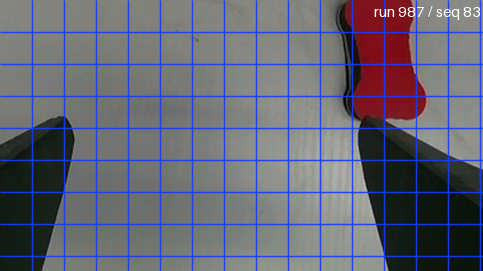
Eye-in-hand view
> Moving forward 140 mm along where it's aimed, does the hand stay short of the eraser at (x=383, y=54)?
no
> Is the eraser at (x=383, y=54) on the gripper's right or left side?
right
